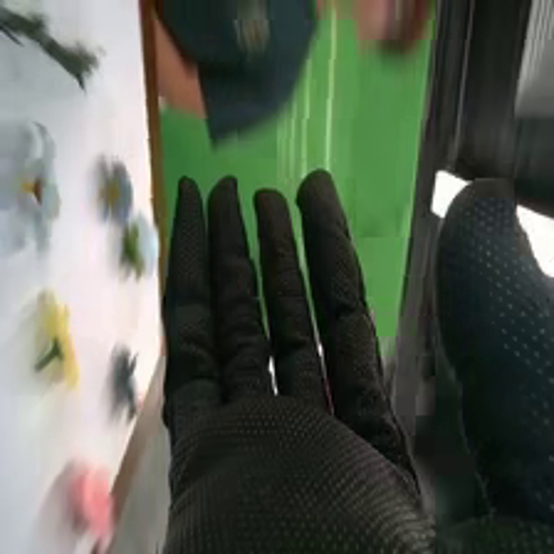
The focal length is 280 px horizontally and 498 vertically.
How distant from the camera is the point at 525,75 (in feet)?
5.363

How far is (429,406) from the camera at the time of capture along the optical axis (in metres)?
2.853

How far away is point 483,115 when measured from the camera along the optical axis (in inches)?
84.68

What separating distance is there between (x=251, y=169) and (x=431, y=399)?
2.435m

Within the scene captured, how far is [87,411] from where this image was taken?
0.821 feet

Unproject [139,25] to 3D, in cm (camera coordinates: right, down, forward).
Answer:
(-18.2, -18.2, 36.0)

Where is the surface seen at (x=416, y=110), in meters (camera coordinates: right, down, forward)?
(0.695, -0.472, 1.410)

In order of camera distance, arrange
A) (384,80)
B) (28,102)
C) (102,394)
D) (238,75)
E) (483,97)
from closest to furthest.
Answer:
(28,102) < (102,394) < (238,75) < (384,80) < (483,97)

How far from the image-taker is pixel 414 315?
306.0 centimetres

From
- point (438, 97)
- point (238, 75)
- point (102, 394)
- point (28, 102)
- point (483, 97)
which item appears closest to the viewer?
point (28, 102)

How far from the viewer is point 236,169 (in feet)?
4.508

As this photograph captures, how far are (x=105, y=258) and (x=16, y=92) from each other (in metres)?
0.117

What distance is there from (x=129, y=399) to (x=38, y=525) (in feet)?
0.385

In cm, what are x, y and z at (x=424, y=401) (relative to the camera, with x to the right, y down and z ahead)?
(152.1, 75.0, 292.7)

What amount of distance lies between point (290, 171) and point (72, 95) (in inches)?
47.53

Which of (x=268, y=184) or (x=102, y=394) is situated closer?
(x=102, y=394)

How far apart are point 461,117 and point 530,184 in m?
0.686

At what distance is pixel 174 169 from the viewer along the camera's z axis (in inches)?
53.18

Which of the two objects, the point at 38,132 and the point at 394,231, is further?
the point at 394,231

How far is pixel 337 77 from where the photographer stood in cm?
135.6

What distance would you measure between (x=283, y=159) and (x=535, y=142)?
5.544 ft

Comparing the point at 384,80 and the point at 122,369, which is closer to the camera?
the point at 122,369

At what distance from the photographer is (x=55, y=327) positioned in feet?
0.650
